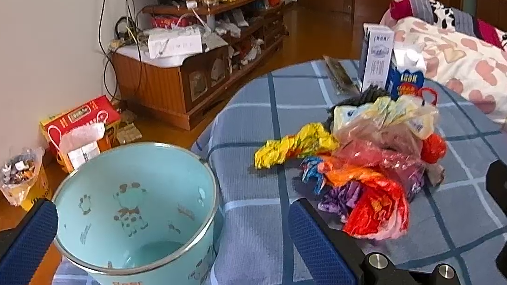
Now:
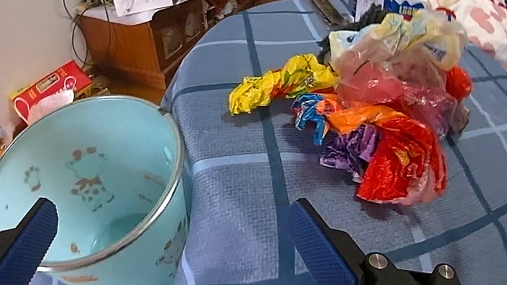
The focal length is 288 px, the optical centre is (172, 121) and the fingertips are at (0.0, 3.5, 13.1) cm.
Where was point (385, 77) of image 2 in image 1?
[368, 149]
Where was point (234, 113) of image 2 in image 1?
[257, 167]
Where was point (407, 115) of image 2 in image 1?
[384, 175]
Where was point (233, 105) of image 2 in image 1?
[258, 161]
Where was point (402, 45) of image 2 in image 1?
[387, 122]
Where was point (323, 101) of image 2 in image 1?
[323, 163]
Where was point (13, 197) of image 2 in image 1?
[69, 219]
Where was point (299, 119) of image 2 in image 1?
[305, 175]
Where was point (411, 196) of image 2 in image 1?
[381, 233]
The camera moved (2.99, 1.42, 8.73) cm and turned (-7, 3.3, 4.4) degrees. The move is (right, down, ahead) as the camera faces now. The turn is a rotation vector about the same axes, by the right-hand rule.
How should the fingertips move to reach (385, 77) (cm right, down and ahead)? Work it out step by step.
Same point in image 1: (368, 149)
Lens distortion: large, but it has little effect on this depth
Corrected for the turn = (368, 149) rotated by (7, -3.3, -4.4) degrees = (345, 99)
Disparity in x = 345 - 385 = -40 px
Pixels from centre = 345 - 172 = 173 px
Depth = (focal length * move right - pixels from centre * move ahead) / disparity = (288 * 2.99 - 173 * 8.73) / (-40) = (861.12 - 1510.29) / (-40) = -649.17 / (-40) = 16.2 cm
Right of the camera: about 15.2 cm
Down from the camera: about -3.2 cm
From the fingertips = (right, down, depth) - fingertips = (15.2, -3.2, 16.2) - (0.0, 3.5, 13.1) = (15.2, -6.7, 3.1) cm
If I closed now, would that point be between the fingertips? no
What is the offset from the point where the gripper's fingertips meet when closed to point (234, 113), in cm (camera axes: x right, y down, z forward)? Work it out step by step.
Same point in image 1: (257, 167)
Lens distortion: too large to triangulate
Estimated depth: about 25.6 cm
Right of the camera = (x - centre x) * depth / focal length = (234 - 172) * 25.6 / 288 = 5.5 cm
Down from the camera = (y - centre y) * depth / focal length = (113 - 121) * 25.6 / 288 = -0.7 cm
From the fingertips = (right, down, depth) - fingertips = (5.5, -0.7, 25.6) - (0.0, 3.5, 13.1) = (5.5, -4.2, 12.5) cm
If I closed now, would that point be between the fingertips? no
